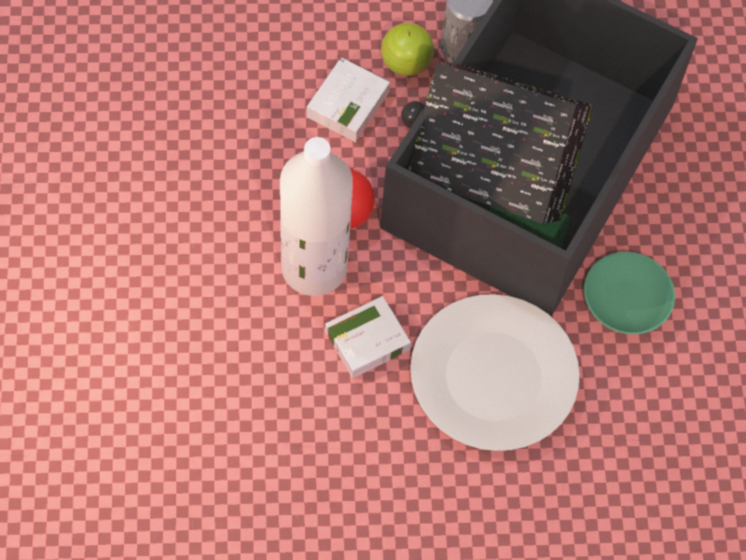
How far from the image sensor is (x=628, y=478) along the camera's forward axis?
7.408 feet

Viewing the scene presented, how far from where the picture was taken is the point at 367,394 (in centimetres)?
229.3

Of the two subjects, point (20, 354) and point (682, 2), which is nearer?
point (20, 354)

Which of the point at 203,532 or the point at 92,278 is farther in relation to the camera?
the point at 92,278

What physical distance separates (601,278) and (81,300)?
68.8cm

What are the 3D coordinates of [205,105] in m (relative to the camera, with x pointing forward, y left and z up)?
(2.472, 0.232, 0.241)

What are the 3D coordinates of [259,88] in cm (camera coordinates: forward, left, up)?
(248.8, 15.8, 26.8)

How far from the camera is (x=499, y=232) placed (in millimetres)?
2235

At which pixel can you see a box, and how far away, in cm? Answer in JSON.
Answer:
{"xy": [348, 99], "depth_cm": 245.1}

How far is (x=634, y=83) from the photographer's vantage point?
98.08 inches

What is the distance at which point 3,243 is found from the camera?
7.765ft

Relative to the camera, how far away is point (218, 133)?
2453mm

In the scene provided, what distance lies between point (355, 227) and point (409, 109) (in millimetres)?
191

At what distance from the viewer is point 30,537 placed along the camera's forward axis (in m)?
2.193

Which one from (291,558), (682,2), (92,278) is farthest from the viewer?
(682,2)

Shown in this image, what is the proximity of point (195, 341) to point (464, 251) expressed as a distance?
370 millimetres

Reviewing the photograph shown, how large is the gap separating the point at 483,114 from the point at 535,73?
29.9cm

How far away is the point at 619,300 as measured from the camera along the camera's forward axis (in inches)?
93.01

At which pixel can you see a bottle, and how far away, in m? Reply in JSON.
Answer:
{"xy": [315, 219], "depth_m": 2.158}
